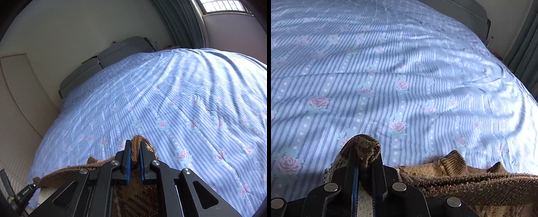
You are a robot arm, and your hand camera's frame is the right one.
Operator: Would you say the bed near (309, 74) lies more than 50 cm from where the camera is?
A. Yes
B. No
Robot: B
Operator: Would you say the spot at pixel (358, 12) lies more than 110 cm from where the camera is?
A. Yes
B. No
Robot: B
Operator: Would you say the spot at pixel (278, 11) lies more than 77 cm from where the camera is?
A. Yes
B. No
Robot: B
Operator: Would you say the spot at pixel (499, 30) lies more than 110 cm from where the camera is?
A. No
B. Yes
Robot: B
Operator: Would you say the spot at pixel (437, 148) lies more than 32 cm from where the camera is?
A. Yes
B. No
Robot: B
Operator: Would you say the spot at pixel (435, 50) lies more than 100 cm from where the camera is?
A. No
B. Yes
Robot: A
